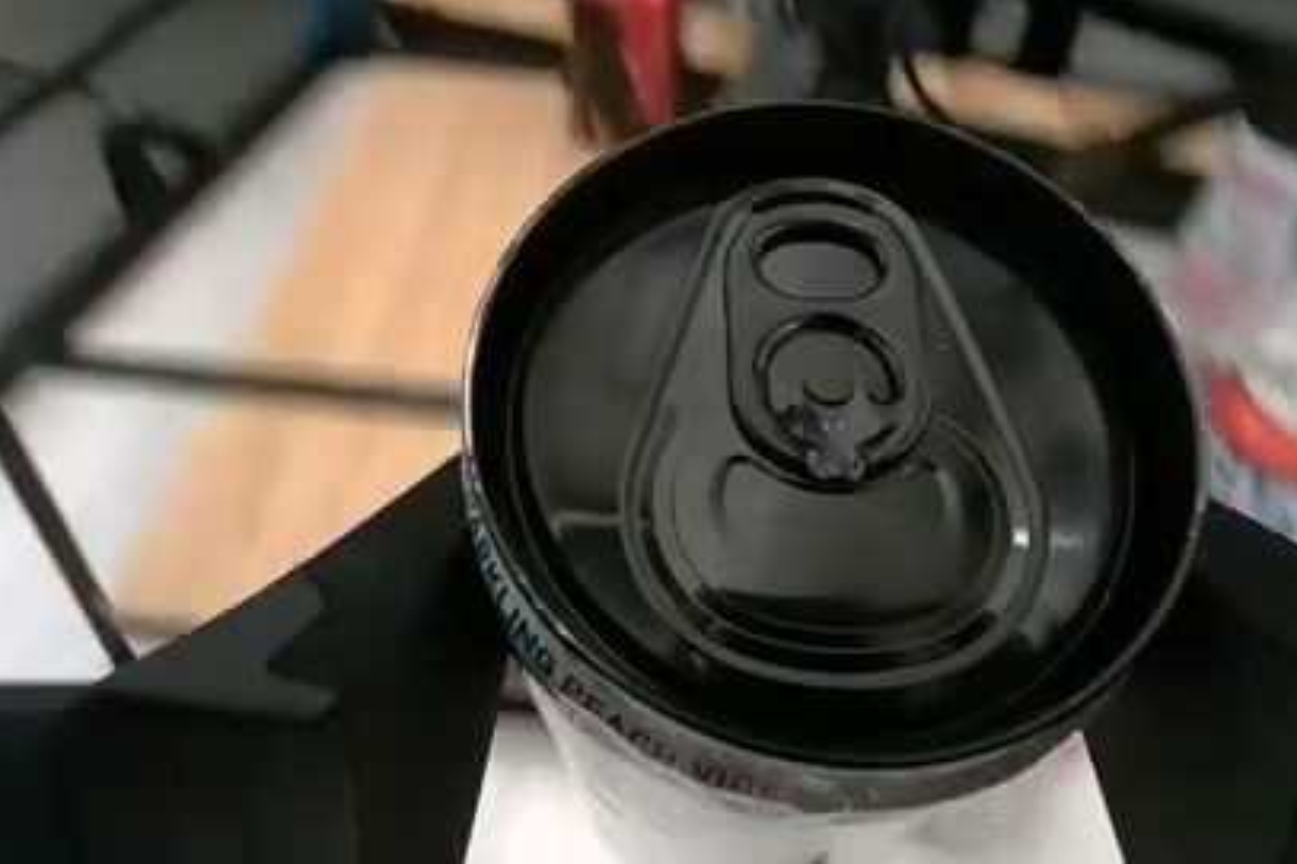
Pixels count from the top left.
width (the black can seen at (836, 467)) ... 5.5 cm
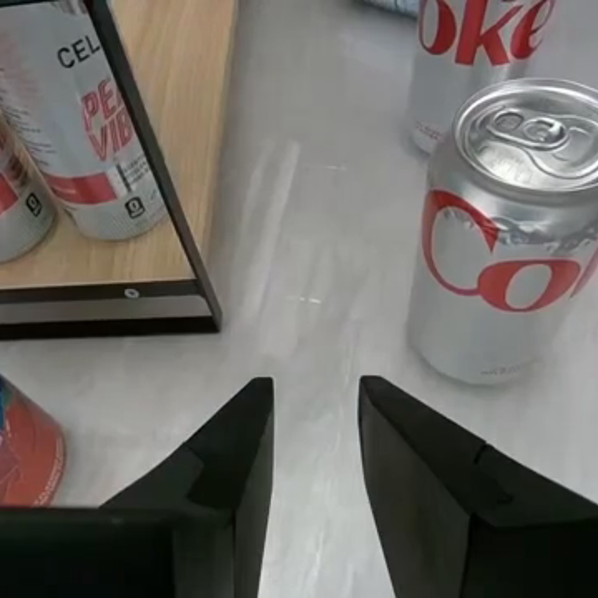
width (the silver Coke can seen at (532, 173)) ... 6.3 cm
